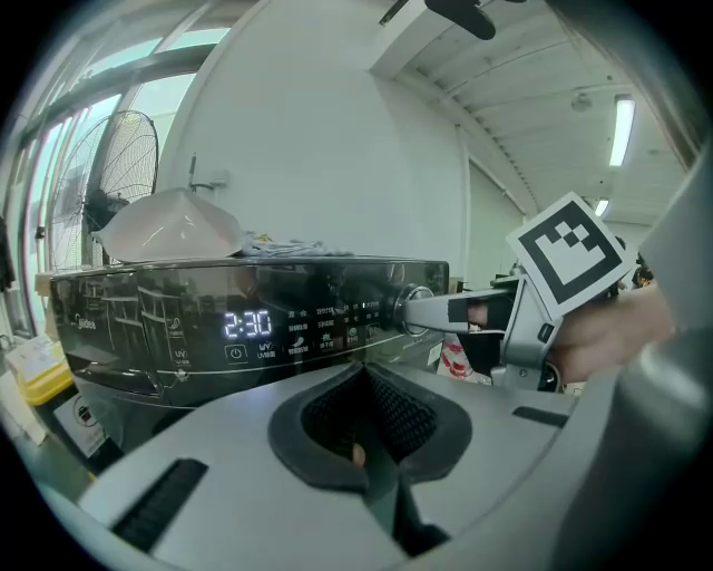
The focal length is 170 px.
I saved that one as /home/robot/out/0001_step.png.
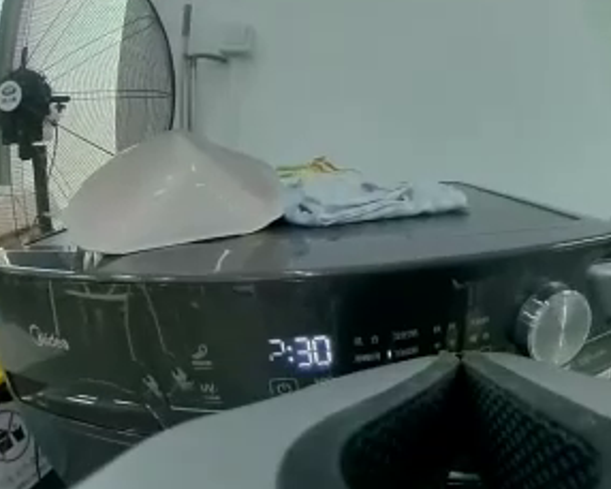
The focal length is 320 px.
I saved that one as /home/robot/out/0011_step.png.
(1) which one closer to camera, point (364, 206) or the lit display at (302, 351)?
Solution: the lit display at (302, 351)
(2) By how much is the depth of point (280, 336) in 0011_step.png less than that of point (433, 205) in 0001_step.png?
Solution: 104.5cm
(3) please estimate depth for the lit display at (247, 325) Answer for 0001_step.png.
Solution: approximately 12.0cm
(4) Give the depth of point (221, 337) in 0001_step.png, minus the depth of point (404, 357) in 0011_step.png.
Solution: -9.4cm
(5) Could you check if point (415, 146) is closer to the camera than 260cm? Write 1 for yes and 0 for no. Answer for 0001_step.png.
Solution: 1
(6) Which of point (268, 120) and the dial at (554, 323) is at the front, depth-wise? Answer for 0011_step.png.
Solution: the dial at (554, 323)
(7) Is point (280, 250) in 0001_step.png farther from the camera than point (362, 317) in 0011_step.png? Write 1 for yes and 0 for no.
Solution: 1
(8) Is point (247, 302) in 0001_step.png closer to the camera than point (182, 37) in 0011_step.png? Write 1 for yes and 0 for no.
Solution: 1
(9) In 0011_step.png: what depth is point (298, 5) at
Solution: approximately 78.6cm
